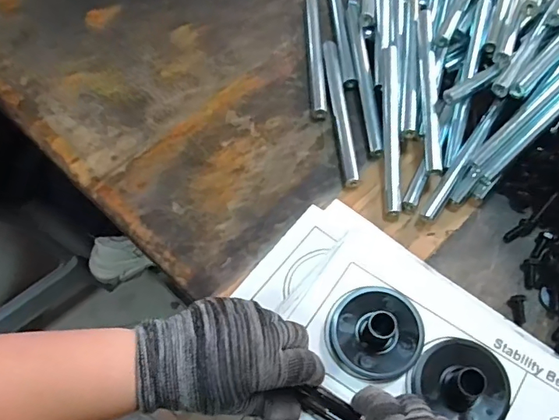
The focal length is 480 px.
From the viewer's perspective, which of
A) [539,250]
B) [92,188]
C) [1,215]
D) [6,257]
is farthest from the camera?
[6,257]

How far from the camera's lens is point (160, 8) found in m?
0.61

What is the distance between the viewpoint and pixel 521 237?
430 millimetres

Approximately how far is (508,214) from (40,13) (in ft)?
1.87

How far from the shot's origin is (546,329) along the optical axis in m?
0.39

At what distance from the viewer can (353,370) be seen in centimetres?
34.2

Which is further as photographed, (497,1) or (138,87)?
(138,87)

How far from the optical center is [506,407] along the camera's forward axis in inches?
12.72

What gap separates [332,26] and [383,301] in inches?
13.70

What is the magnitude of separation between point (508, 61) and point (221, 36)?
1.026 ft

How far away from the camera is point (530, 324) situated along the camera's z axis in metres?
0.39

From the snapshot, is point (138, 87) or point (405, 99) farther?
point (138, 87)

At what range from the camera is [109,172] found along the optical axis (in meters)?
0.49

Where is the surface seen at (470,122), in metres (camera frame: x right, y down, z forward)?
(0.196, -0.087, 0.482)

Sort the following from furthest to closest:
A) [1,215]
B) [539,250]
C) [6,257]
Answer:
[6,257] > [1,215] > [539,250]

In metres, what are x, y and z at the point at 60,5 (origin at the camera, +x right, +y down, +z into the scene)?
(-0.251, -0.233, 0.625)

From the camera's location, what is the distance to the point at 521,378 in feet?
1.10

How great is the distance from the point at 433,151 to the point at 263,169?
0.540 ft

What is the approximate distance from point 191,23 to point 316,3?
145mm

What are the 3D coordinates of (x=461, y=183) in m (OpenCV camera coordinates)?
(0.174, -0.025, 0.444)

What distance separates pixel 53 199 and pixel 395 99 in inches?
27.35

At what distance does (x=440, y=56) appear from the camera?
502mm

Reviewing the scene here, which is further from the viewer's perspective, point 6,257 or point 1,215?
point 6,257
